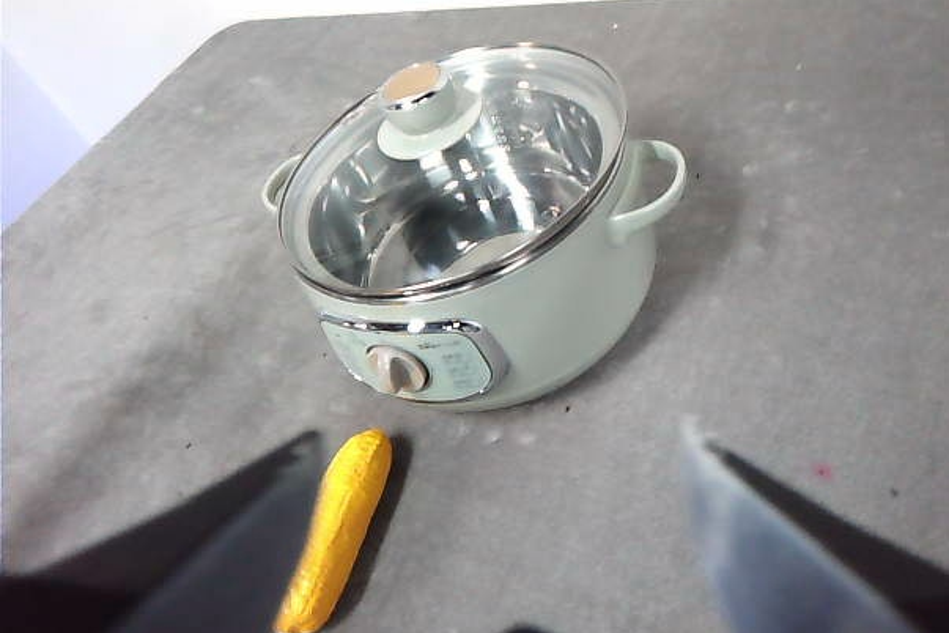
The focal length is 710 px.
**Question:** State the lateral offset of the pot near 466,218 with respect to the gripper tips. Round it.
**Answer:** 4 centimeters left

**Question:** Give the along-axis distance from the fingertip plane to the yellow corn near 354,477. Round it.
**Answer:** 27 centimeters

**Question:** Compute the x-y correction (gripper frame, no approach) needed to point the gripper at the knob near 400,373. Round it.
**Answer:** 7 centimeters left and 12 centimeters down

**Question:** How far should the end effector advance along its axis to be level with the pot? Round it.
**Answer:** 42 centimeters

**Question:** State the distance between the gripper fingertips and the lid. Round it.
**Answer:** 42 centimeters

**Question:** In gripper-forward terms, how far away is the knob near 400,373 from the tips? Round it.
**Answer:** 27 centimeters

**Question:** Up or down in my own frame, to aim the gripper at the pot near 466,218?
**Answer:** down

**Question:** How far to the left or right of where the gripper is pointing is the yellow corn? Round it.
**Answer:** 10 centimeters left

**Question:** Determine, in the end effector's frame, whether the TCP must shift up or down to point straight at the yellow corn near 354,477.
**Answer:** down

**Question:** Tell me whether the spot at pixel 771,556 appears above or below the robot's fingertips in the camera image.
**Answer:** below

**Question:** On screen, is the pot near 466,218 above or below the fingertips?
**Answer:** above

